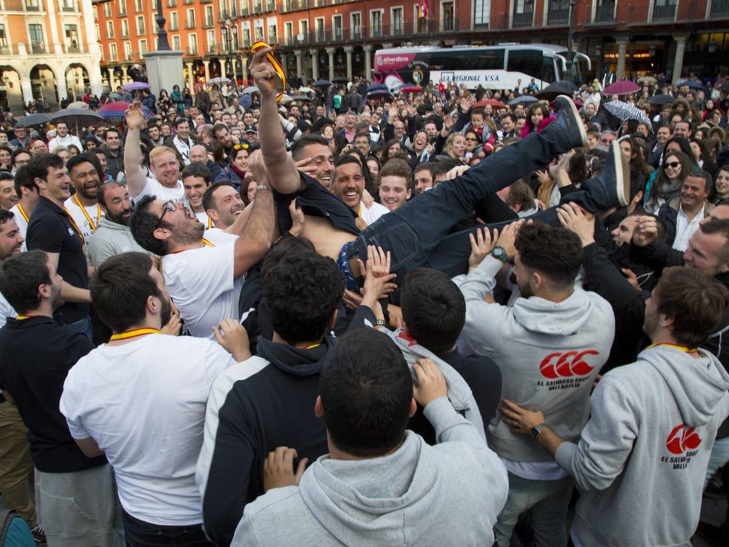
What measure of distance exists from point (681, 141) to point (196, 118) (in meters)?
11.2

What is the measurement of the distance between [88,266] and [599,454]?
12.4 ft

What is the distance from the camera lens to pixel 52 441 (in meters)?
2.40

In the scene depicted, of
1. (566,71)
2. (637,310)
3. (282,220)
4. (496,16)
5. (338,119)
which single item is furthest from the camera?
(496,16)

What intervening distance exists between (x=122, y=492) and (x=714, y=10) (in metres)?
39.7

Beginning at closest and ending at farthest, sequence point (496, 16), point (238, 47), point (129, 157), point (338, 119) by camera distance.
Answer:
point (129, 157)
point (338, 119)
point (496, 16)
point (238, 47)

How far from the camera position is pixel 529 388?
7.43 ft

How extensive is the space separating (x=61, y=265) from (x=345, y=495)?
3190mm

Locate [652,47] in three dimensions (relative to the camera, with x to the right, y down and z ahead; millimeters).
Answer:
(18453, -14502, 35346)

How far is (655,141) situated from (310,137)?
23.0ft

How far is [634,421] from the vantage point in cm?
196

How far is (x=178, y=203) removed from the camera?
277cm

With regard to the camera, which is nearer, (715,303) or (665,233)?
(715,303)

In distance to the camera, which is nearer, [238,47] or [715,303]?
[715,303]

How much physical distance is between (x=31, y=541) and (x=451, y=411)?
1322 mm

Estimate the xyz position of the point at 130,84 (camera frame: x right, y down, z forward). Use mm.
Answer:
(-7643, -6169, 17612)

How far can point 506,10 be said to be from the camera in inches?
1505

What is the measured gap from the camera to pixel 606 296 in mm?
2519

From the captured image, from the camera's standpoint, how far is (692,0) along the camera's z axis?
32.2 metres

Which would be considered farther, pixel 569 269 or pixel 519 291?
pixel 519 291

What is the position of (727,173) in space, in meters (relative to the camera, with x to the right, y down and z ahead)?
(3.25, -0.90, 4.97)

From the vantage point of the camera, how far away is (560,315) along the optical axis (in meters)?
2.17

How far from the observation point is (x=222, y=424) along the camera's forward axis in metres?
1.60
